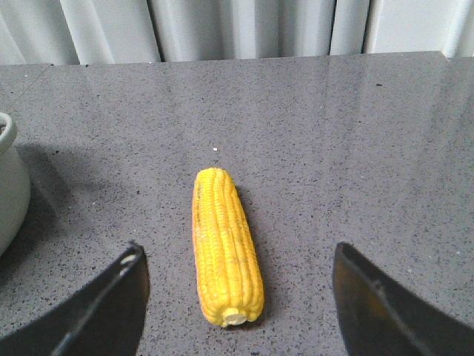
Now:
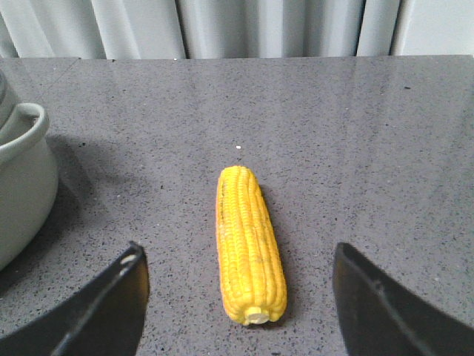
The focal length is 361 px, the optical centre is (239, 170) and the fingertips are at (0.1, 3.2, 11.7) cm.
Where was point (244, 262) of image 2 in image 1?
[220, 263]
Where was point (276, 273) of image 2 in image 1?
[253, 273]
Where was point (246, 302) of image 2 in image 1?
[222, 303]
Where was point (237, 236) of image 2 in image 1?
[213, 239]
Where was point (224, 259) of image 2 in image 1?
[200, 261]
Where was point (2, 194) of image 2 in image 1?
out of view
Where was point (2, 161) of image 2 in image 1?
out of view
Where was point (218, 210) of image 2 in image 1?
[194, 213]
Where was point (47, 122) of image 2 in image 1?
[15, 131]
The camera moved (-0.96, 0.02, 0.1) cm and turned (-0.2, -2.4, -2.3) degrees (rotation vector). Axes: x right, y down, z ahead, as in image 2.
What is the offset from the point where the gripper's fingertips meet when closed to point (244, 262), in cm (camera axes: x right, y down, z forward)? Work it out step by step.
Same point in image 1: (220, 263)
Lens distortion: small, but the shift is too small to rely on once the turn is undone
Depth: about 27.3 cm
Right of the camera = (x - centre x) * depth / focal length = (244 - 239) * 27.3 / 361 = 0.4 cm
Down from the camera = (y - centre y) * depth / focal length = (262 - 170) * 27.3 / 361 = 7.0 cm
From the fingertips = (right, down, depth) - fingertips = (0.4, 7.0, 27.3) - (0.1, 3.2, 11.7) = (0.3, 3.8, 15.6) cm
Between the fingers? no
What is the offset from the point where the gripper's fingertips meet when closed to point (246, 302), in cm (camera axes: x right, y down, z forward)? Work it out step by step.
Same point in image 1: (222, 303)
Lens distortion: small
Corrected for the turn = (222, 303) rotated by (0.2, 2.4, 2.3) degrees = (232, 301)
Disparity in x = 232 - 246 = -14 px
Pixels from centre = 232 - 239 = -7 px
Depth = (focal length * move right - pixels from centre * move ahead) / disparity = (361 * (-0.96) - (-7) * 0.1) / (-14) = (-346.56 - (-0.7)) / (-14) = -345.86 / (-14) = 24.7 cm
Right of the camera: about 0.4 cm
Down from the camera: about 8.9 cm
From the fingertips = (right, down, depth) - fingertips = (0.4, 8.9, 24.7) - (0.1, 3.2, 11.7) = (0.3, 5.7, 13.0) cm
Between the fingers? no
